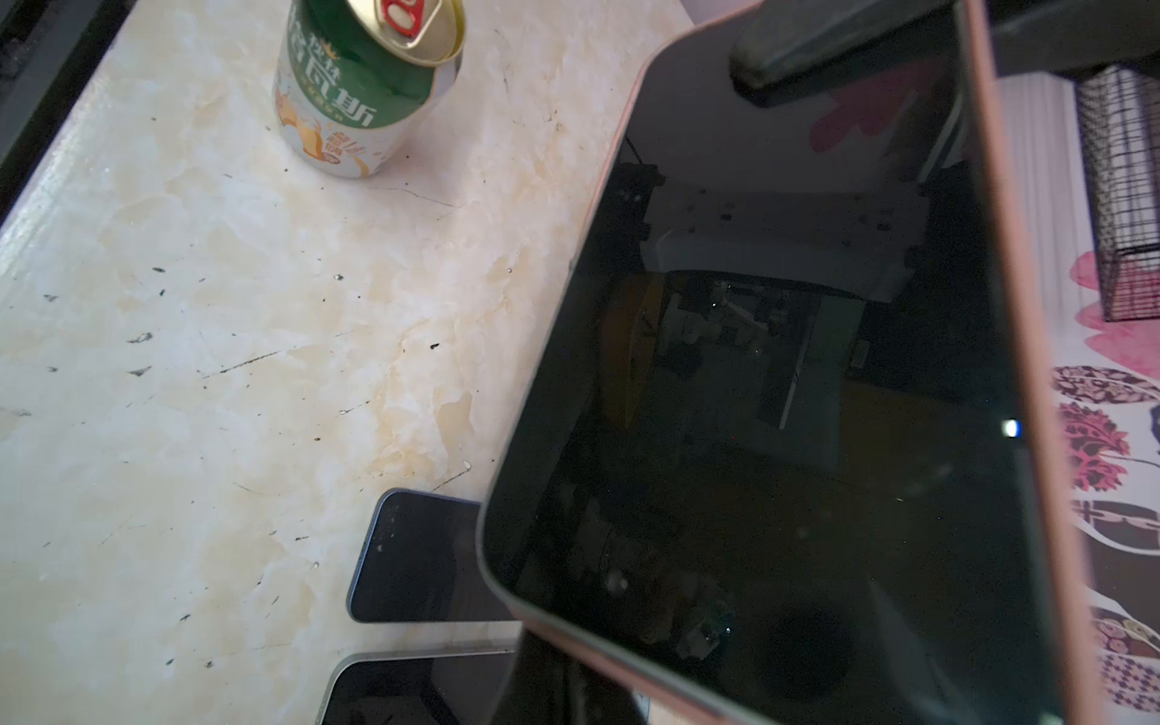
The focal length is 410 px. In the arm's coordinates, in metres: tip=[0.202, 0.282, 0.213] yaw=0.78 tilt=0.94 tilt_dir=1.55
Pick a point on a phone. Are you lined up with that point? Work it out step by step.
Phone: at (417, 580)
Spot straight below the gripper: (329, 476)
Offset right in the image ≈ 0.053 m
Offset up in the image ≈ -0.065 m
Image right, in the arm's axes = (cos(yaw), sin(yaw)) = (cos(0.78), sin(0.78)) = (0.711, 0.703)
Image up, in the arm's axes = (-sin(yaw), cos(yaw)) = (-0.703, 0.711)
Move = offset right × image right + offset up × image up = 0.053 × (0.711, 0.703) + (-0.065) × (-0.703, 0.711) = (0.083, -0.009) m
New position = tip + move = (0.202, 0.282) + (0.083, -0.009) = (0.285, 0.273) m
Length of the move = √(0.083² + (-0.009)²) = 0.083 m
Lined up (within 0.02 m)? 0.083 ≥ 0.02, so no
